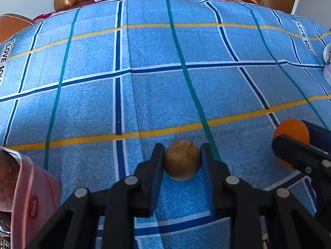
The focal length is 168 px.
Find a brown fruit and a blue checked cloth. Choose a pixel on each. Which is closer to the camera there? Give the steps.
Brown fruit: at (183, 160), depth ~ 10.4 cm
Blue checked cloth: at (159, 83), depth ~ 17.7 cm
Compare the depths: 10.4 < 17.7
Closer: brown fruit
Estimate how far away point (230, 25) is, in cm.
24.5
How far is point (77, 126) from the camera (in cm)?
13.8
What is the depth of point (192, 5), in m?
0.24
